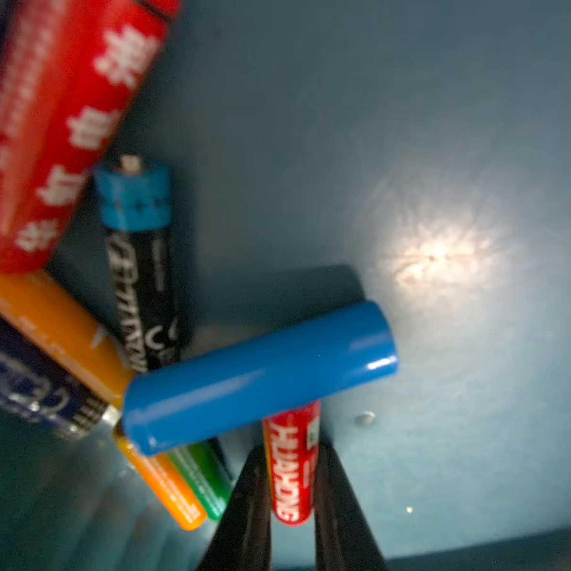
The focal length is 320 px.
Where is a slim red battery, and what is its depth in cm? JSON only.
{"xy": [291, 487], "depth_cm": 8.4}
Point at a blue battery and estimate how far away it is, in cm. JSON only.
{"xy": [260, 379], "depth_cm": 5.6}
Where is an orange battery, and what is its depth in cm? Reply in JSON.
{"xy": [43, 317], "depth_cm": 6.1}
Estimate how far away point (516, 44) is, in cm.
4.5
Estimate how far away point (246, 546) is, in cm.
6.0
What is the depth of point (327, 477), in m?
0.079
